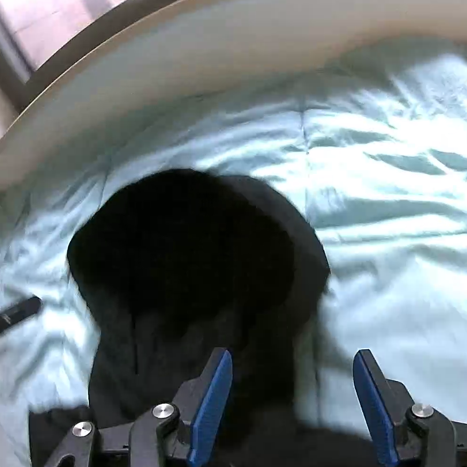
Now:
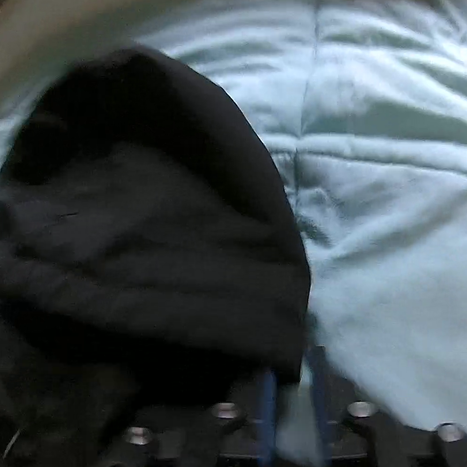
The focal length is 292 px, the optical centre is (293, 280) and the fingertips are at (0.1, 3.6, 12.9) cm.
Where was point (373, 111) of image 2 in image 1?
[350, 207]
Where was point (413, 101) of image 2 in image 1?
[376, 192]
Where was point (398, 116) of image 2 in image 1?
[366, 207]
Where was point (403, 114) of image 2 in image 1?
[369, 205]
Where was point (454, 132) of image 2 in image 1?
[403, 209]
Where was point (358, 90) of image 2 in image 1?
[339, 194]
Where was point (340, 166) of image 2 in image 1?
[333, 250]
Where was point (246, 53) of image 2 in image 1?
[259, 165]
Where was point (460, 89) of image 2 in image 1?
[410, 168]
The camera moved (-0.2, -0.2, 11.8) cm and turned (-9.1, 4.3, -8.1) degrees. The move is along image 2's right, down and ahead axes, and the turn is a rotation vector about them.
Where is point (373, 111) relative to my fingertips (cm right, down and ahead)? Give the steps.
In image 1: (350, 207)
Lens distortion: too large to triangulate
Depth ~ 16.9 cm
Right of the camera ~ 5.5 cm
Down from the camera ~ -11.5 cm
From the fingertips = (right, down, depth) - fingertips = (5.5, -11.5, 16.9) - (0.1, 3.6, 12.9) = (5.4, -15.1, 4.0) cm
Would closing now pinch that exact spot? no
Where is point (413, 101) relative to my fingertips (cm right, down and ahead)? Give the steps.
In image 1: (376, 192)
Lens distortion: too large to triangulate
Depth ~ 16.7 cm
Right of the camera ~ 8.6 cm
Down from the camera ~ -12.9 cm
From the fingertips = (right, down, depth) - fingertips = (8.6, -12.9, 16.7) - (0.1, 3.6, 12.9) = (8.5, -16.5, 3.8) cm
Would closing now pinch that exact spot? no
